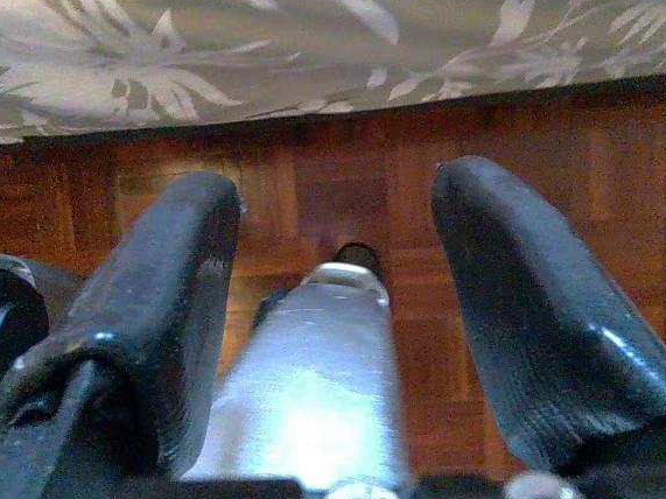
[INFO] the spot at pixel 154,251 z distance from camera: 6 cm
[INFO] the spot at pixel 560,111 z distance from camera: 65 cm
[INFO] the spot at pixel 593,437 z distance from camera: 6 cm
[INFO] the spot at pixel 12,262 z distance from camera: 33 cm
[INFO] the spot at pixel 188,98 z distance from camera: 41 cm
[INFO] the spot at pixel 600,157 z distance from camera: 66 cm
